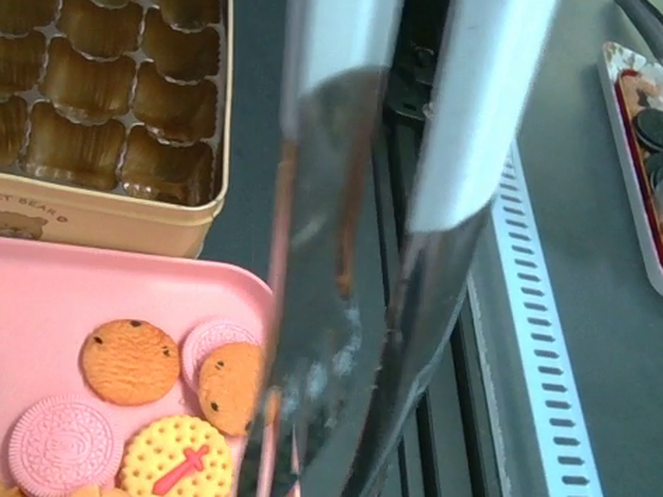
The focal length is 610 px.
Determine whether the spot at pixel (523, 377) is positioned at a distance of less than 7 in from the camera. True or false? False.
Does the camera see the spot at pixel (77, 206) from a shorter distance than the spot at pixel (81, 88)? True or false? True.
ok so the spot at pixel (405, 115) and the spot at pixel (11, 247), which one is further away from the camera in this shot spot at pixel (405, 115)
From where the camera is, is the spot at pixel (582, 366) the more distant one compared to the spot at pixel (60, 32)? True or false? True.
Find the distance between the spot at pixel (405, 115) and the spot at pixel (582, 366). Use inches. 8.1
If you stretched a string from the spot at pixel (77, 206) straight to the spot at pixel (11, 247), how long would it be, in inches? 1.7
